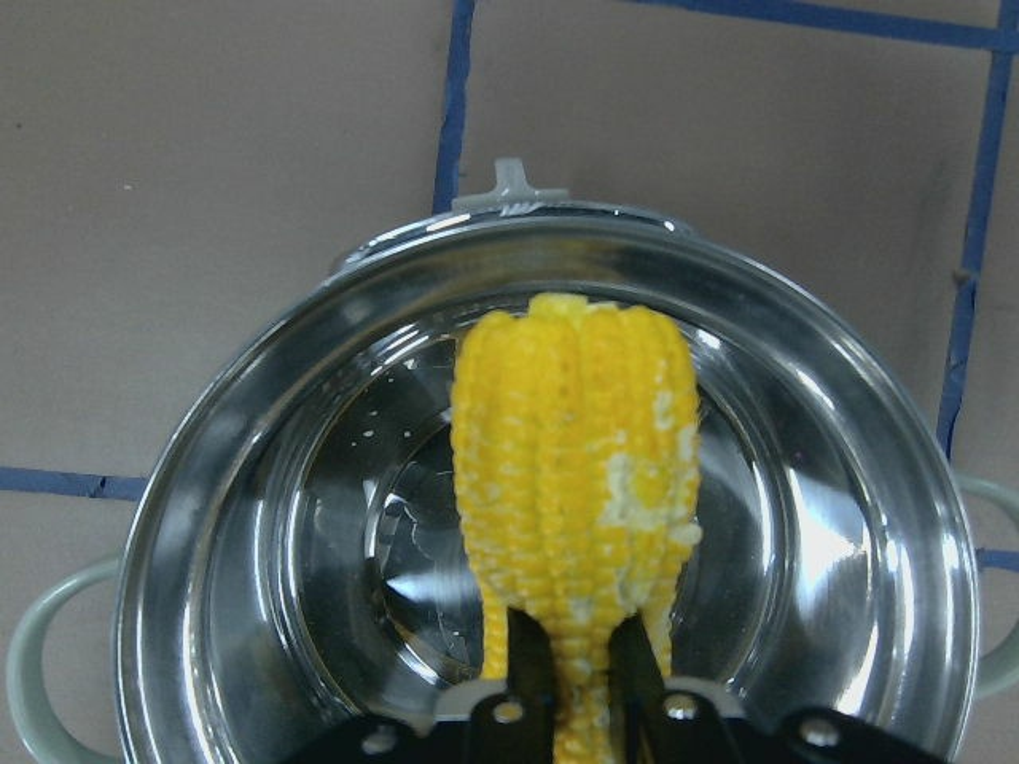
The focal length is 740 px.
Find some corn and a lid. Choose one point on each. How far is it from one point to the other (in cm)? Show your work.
Corn: pixel (575, 393), depth ≈ 14.6 cm
Lid: pixel (298, 592), depth ≈ 27.0 cm
Gap in the image plane ≈ 11.9 cm
Depth gap = 27.0 − 14.6 = 12.4 cm
Distance = √(gap in the image plane² + depth gap²) = √(11.9² + 12.4²) = 17.2 cm
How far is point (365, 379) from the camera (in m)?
0.24
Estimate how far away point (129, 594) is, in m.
0.20
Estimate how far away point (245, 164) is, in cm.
31.4
